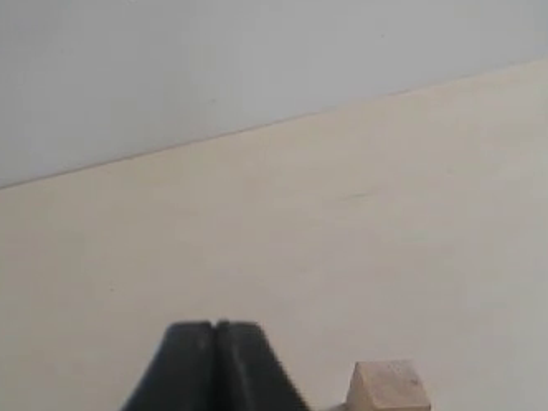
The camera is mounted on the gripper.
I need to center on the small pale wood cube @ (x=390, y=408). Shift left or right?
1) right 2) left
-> 1)
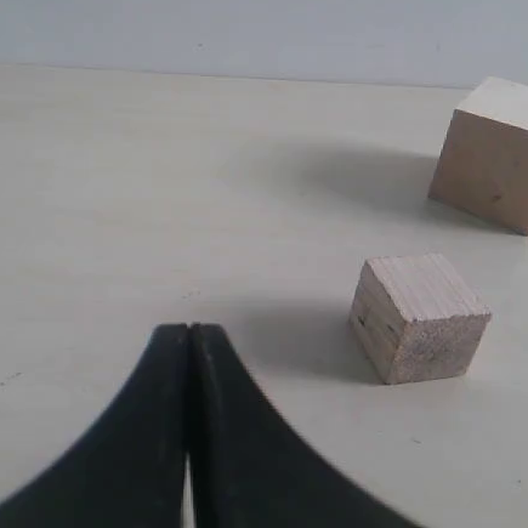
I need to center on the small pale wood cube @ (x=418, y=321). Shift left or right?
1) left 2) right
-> 2)
